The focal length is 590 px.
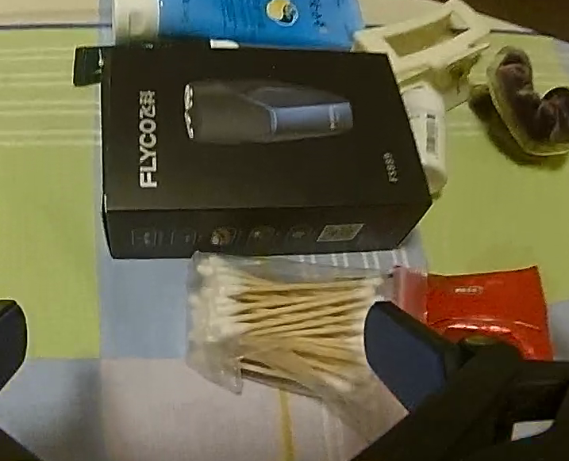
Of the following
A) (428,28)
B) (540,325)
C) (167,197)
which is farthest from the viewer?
(428,28)

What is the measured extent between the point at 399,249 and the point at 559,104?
0.121 metres

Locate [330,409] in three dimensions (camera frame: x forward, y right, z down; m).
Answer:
(0.232, 0.020, 0.072)

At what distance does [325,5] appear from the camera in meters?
0.317

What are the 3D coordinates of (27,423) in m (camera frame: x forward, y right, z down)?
(0.202, -0.095, 0.076)

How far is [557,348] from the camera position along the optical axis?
266 mm

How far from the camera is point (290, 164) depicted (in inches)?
8.84

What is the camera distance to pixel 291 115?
234 mm

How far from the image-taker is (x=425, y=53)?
29.3 centimetres

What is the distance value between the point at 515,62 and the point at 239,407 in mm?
218

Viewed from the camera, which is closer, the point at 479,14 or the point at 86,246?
the point at 86,246

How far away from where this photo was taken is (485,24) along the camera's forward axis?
0.316m

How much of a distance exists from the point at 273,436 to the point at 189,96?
13.9cm

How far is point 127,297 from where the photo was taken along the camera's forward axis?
23.3cm

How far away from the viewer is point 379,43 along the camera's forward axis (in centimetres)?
28.8

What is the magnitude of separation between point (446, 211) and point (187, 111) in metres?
0.138

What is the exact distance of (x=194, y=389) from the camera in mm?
224

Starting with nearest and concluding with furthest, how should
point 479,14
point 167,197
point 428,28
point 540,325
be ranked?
point 167,197 < point 540,325 < point 428,28 < point 479,14

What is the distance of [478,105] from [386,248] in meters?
0.115

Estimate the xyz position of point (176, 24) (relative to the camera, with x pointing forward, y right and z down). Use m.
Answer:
(0.276, -0.052, -0.102)

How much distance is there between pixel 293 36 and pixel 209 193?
133mm

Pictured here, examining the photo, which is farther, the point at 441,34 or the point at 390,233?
the point at 441,34

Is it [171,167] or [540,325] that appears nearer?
[171,167]
